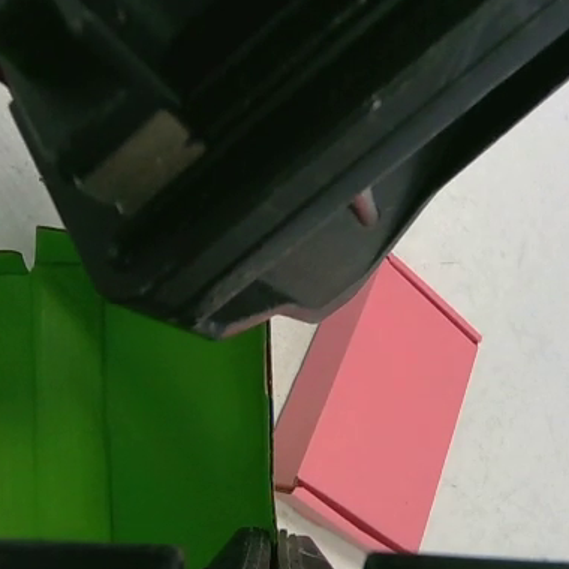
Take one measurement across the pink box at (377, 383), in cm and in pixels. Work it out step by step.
Actual span ≈ 12.3 cm
Opposite edges: (335, 528), (411, 271)
Span in the image = √((411 − 335)² + (528 − 271)²) = 268 px
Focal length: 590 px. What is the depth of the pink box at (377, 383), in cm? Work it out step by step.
Distance = focal length × actual span ÷ span in the image = 590 × 12.3 ÷ 268 = 27.1 cm
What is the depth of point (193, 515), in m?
0.167
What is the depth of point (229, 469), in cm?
15.8
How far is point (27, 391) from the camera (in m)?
0.192
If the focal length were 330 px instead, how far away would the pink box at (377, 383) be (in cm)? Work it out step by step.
Distance = focal length × actual span ÷ span in the image = 330 × 12.3 ÷ 268 = 15.1 cm
